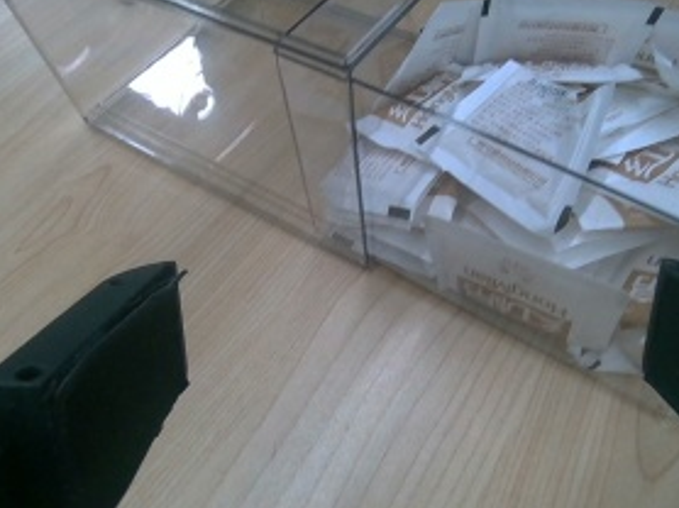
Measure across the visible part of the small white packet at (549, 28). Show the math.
Real size ≈ 6.8 cm
Edge pixels: (480, 27), (651, 31)
Size in pixels = √((651 - 480)² + (31 - 27)²) = 171 px
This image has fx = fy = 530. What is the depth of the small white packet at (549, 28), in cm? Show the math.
Depth = focal length × real size / size in pixels = 530 × 6.8 / 171 = 21.1 cm
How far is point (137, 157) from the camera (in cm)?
27.5
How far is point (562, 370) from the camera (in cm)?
20.4
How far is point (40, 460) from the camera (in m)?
0.061
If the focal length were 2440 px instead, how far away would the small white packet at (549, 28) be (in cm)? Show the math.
Depth = focal length × real size / size in pixels = 2440 × 6.8 / 171 = 97.0 cm
